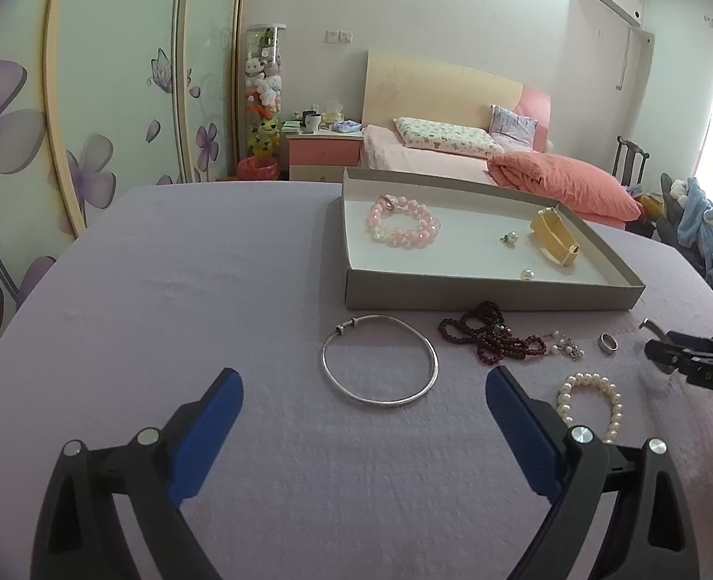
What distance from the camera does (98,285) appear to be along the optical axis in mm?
215

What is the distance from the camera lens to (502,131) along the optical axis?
183.1cm

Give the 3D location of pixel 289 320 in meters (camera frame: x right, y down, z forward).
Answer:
(-0.046, 0.021, 0.211)

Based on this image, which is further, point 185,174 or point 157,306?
point 185,174

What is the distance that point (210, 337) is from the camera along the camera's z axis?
0.191m

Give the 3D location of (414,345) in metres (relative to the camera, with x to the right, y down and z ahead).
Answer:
(0.038, 0.037, 0.202)

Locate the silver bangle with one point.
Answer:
(381, 359)

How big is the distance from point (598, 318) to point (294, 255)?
0.301 metres

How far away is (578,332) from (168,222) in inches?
16.92

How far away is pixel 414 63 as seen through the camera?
1.643 metres

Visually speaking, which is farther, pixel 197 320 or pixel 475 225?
pixel 475 225

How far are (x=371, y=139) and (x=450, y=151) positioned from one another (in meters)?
0.469

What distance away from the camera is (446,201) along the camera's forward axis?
371 millimetres

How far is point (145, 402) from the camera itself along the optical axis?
147 mm

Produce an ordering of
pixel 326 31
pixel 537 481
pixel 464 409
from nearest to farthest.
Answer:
1. pixel 537 481
2. pixel 464 409
3. pixel 326 31

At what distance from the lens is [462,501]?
4.87 inches

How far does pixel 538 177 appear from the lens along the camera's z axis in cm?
104.6

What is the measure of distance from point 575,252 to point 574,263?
0.021 m
